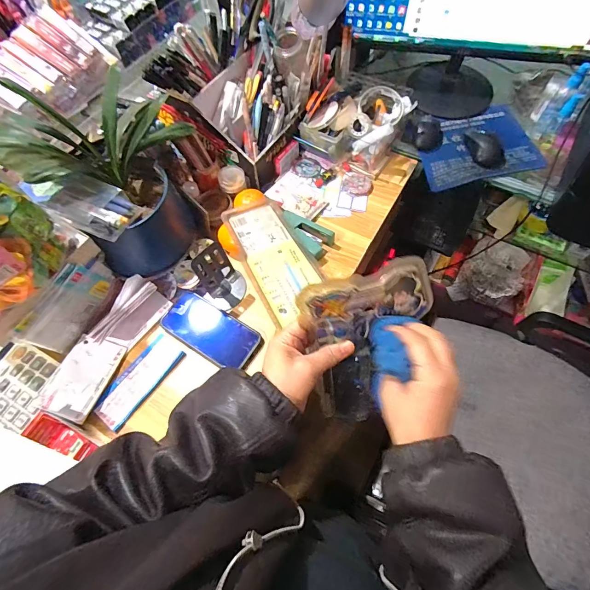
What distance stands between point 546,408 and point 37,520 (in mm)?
933

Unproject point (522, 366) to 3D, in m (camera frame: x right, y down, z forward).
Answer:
(0.536, 0.168, 0.836)

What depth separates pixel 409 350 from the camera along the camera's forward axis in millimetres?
344

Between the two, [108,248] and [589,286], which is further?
[589,286]

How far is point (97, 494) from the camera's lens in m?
0.288

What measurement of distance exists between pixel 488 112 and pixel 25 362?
1016 millimetres

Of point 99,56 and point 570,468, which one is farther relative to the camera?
point 570,468

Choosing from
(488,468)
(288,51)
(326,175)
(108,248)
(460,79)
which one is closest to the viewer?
(488,468)

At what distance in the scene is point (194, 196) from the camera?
0.655 meters

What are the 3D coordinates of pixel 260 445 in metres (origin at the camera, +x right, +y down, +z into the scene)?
(-0.031, 0.135, 0.318)

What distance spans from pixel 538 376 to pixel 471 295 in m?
0.254

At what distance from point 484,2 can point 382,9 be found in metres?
0.188

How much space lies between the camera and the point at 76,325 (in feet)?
1.827

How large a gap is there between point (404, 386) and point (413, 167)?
53.3cm

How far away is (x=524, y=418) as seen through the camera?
31.56 inches

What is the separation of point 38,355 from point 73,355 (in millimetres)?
54

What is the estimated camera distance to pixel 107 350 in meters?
0.567

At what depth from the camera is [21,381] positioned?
538 mm

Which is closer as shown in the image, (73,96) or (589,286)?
(73,96)

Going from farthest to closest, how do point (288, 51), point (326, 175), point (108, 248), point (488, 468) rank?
point (326, 175) → point (288, 51) → point (108, 248) → point (488, 468)

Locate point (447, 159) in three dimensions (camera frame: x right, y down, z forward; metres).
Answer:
(0.310, -0.275, 0.722)

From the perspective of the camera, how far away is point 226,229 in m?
0.605

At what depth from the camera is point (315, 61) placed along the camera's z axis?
67.2 centimetres
